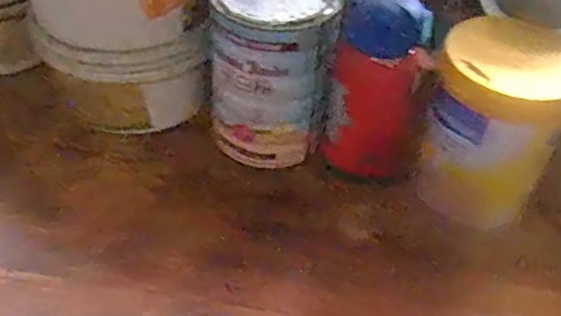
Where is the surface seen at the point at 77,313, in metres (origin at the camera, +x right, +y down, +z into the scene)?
(-0.174, 0.133, 0.534)

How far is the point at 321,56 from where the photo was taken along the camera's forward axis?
1.914ft

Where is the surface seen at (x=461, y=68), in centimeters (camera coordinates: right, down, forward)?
(15.9, -7.8, 53.7)

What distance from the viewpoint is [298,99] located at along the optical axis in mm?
606

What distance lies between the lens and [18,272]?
1.822 ft

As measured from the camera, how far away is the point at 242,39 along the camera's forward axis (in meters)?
0.566

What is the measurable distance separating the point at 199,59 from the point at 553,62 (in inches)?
13.71

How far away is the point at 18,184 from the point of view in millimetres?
627

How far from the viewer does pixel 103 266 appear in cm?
57.2

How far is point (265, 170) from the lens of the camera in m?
0.667

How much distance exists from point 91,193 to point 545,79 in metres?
0.444

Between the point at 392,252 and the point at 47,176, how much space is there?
1.174 ft

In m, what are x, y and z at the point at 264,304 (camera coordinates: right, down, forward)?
(-0.014, 0.133, 0.559)

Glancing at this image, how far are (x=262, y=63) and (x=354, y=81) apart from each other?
0.099 meters

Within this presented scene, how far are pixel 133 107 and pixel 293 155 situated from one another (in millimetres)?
186

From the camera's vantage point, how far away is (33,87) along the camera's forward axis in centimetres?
69.5

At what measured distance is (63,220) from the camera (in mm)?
599
